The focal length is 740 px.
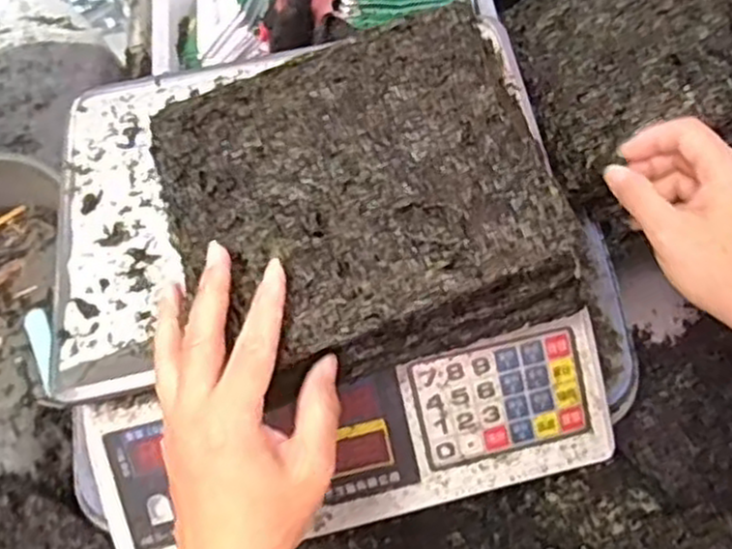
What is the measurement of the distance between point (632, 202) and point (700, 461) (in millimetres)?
369

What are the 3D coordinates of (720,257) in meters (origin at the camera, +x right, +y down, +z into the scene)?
(0.175, -0.008, 0.343)

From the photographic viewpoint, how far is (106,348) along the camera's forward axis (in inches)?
19.08

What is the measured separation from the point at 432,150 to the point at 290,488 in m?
0.18

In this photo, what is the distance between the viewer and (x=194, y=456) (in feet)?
1.15

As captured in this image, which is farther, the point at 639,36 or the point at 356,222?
the point at 639,36

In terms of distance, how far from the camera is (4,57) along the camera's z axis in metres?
0.91

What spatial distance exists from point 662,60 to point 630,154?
0.18 metres

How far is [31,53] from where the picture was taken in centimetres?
90.4

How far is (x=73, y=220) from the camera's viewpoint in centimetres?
52.7

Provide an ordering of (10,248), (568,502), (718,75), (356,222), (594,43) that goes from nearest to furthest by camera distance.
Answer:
(356,222), (718,75), (594,43), (568,502), (10,248)

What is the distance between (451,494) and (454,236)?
8.11 inches

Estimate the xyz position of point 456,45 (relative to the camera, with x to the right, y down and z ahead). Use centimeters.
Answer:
(5.6, -13.9, 43.0)

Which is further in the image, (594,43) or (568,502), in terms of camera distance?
(568,502)

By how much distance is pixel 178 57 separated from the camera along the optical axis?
33.01 inches

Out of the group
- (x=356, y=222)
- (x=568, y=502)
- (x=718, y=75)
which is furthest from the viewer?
(x=568, y=502)

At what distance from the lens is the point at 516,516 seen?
2.165ft

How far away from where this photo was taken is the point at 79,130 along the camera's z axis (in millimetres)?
558

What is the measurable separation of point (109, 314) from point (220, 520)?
0.19 meters

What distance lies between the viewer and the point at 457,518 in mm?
663

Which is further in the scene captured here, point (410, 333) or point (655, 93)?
point (655, 93)

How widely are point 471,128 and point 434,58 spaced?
56 millimetres

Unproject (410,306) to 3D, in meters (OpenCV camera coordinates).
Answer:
(0.024, 0.014, 0.373)
